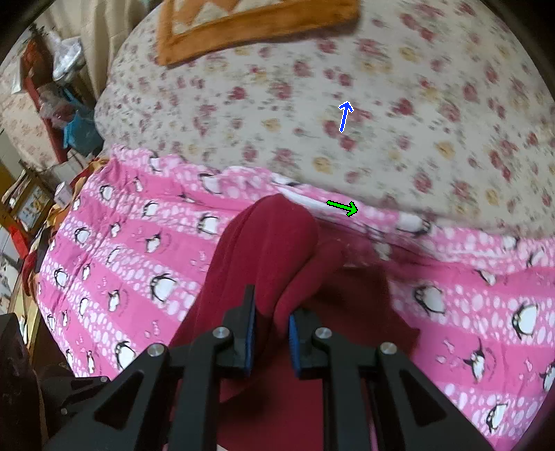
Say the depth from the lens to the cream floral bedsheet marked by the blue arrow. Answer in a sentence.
The cream floral bedsheet marked by the blue arrow sits 23.4cm from the camera.

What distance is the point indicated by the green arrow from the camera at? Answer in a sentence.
The point indicated by the green arrow sits 25.6cm from the camera.

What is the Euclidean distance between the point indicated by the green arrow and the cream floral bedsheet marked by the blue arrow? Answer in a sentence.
The Euclidean distance from the point indicated by the green arrow to the cream floral bedsheet marked by the blue arrow measures 14.9cm.

